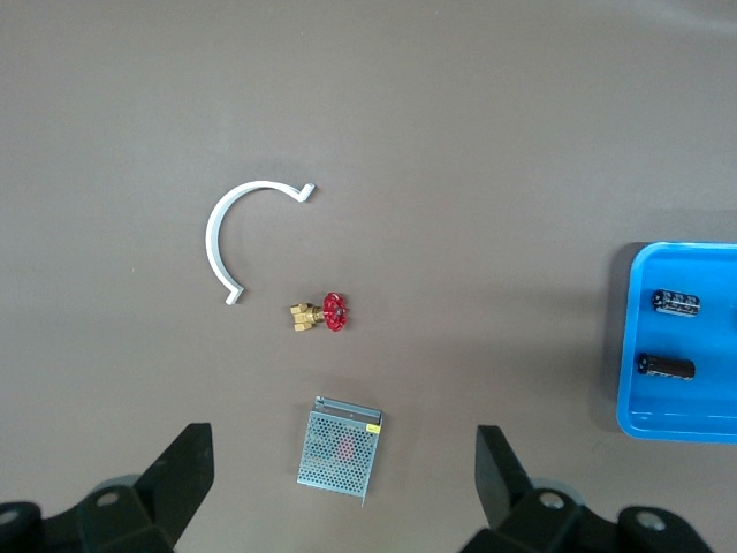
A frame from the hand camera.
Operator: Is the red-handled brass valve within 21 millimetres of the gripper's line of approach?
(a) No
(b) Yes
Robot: (a) No
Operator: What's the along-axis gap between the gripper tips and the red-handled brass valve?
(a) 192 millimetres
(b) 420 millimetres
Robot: (b) 420 millimetres
